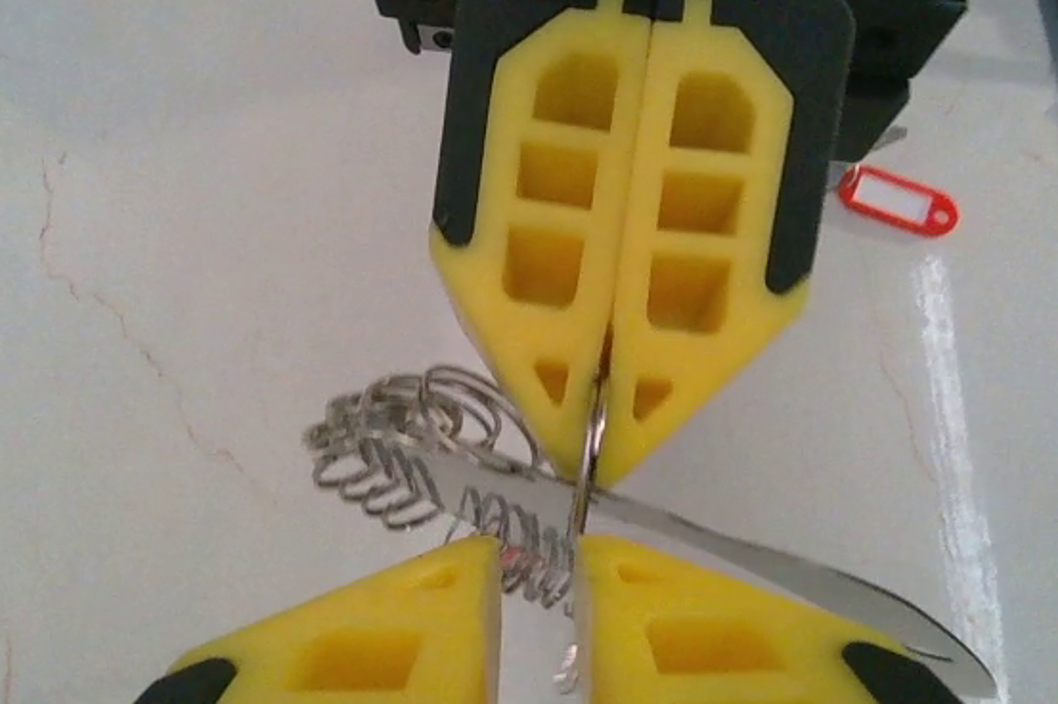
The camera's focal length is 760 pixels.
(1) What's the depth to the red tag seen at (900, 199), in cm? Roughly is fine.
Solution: 31 cm
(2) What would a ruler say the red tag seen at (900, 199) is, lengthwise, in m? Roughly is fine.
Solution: 0.05 m
